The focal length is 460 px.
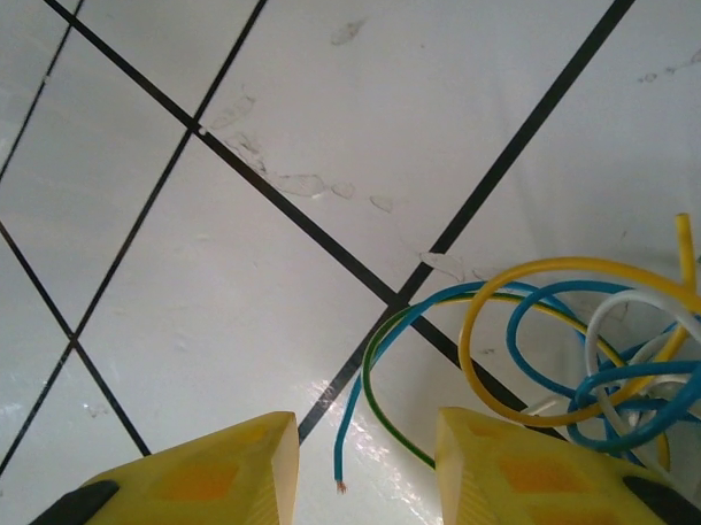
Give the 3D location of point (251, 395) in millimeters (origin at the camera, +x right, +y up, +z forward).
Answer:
(-30, -41, 139)

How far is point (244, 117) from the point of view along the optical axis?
0.491 ft

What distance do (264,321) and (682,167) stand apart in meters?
0.11

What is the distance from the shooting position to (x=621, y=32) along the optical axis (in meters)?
0.10

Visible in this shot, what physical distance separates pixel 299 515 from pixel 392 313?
6.4 centimetres

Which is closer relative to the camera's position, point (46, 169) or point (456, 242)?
point (456, 242)

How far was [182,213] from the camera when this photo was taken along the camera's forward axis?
0.524 feet

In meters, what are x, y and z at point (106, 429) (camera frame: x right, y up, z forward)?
(-0.091, -0.062, 0.169)

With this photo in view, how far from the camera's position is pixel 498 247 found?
10.8cm

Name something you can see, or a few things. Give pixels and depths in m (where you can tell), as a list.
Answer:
- worktop (216, 272): 0.150 m
- cables (585, 341)

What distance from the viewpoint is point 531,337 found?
103mm

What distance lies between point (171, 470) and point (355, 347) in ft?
0.20

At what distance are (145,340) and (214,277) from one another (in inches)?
1.55

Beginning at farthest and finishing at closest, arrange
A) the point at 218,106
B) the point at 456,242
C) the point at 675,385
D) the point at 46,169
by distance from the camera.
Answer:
1. the point at 46,169
2. the point at 218,106
3. the point at 456,242
4. the point at 675,385

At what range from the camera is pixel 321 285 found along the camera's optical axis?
0.13 m

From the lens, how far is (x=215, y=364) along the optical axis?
5.77 inches

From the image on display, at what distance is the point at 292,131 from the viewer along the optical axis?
14.0 cm
